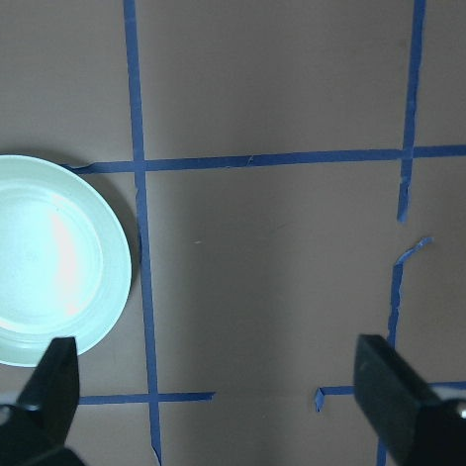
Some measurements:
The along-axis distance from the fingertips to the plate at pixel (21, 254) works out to 10 inches.
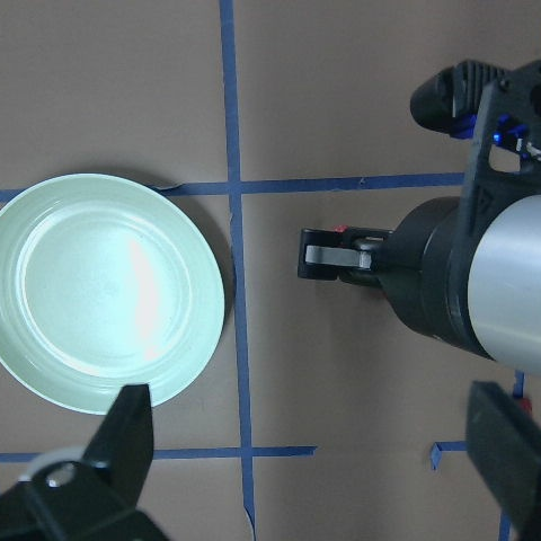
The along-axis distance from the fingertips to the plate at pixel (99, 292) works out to 10 inches.
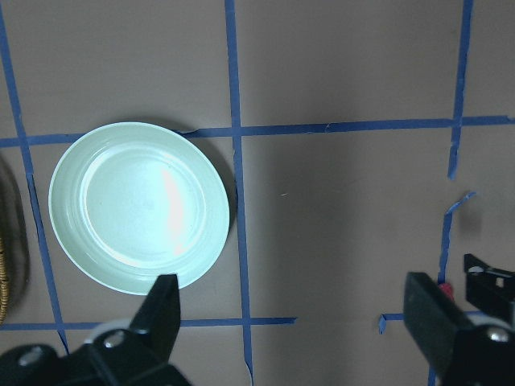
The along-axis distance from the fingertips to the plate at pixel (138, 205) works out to 10 inches.
